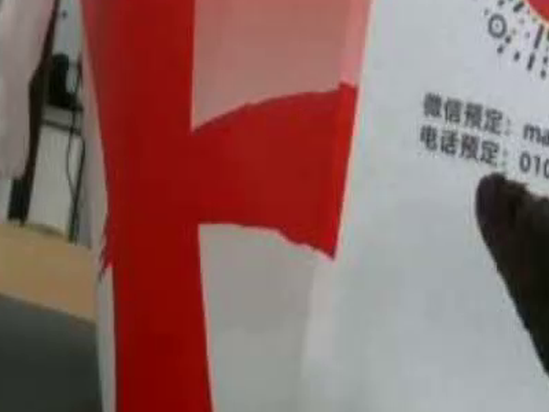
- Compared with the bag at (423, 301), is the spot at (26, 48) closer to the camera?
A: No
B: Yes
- A: No
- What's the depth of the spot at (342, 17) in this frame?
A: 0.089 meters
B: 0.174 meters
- B: 0.174 meters
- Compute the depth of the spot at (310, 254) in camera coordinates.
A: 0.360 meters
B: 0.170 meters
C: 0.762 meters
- B: 0.170 meters
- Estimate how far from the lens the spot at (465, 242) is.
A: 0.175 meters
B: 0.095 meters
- A: 0.175 meters
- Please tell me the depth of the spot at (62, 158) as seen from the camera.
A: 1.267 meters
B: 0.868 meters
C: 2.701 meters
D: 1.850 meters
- D: 1.850 meters
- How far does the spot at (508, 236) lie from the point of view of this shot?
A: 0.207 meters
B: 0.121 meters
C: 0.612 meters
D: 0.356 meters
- B: 0.121 meters
